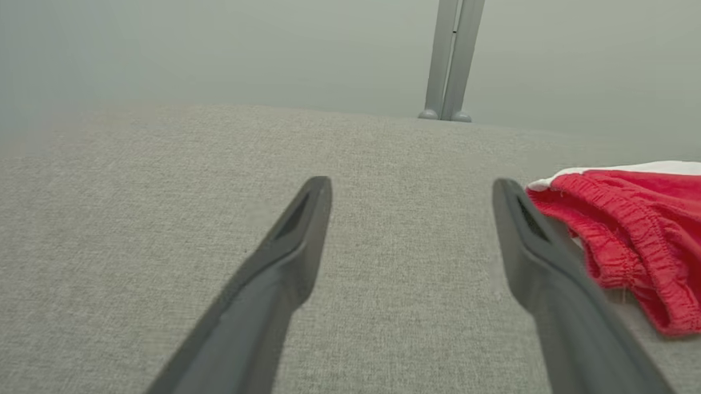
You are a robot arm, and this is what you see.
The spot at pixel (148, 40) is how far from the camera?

71.6 centimetres

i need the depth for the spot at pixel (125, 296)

23.3 centimetres

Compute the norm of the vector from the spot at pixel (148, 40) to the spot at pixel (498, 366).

77.0 centimetres

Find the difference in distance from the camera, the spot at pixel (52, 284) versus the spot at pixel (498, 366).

4.6 centimetres

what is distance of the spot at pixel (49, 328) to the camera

21.9 centimetres

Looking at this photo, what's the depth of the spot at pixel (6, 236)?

27.5 centimetres

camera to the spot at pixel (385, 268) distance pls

24.5 centimetres

